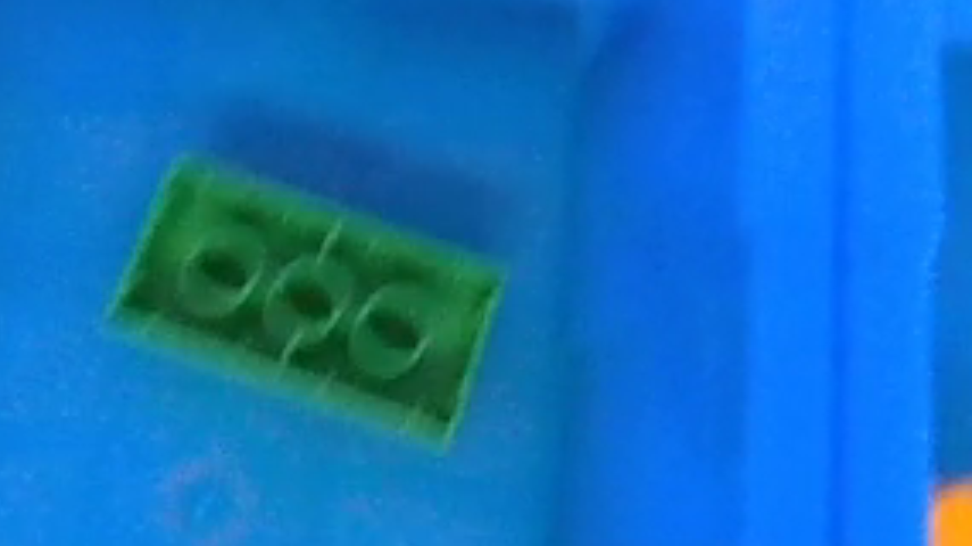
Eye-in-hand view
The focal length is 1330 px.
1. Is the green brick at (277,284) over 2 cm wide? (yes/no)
Yes
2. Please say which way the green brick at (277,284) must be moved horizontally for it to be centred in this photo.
right
